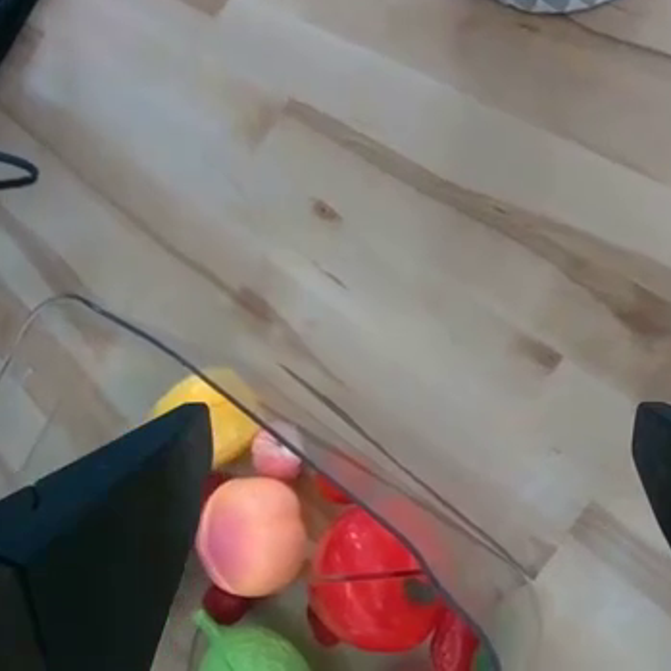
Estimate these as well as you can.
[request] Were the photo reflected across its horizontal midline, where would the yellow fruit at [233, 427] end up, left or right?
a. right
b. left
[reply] b
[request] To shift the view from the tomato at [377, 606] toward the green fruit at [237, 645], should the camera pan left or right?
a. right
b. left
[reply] b
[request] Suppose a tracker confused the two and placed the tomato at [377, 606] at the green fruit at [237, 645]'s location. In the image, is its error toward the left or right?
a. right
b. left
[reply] b
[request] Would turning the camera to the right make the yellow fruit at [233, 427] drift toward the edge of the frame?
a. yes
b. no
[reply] a
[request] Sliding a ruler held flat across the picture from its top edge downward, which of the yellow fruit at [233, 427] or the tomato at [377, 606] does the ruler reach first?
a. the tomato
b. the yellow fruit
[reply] b
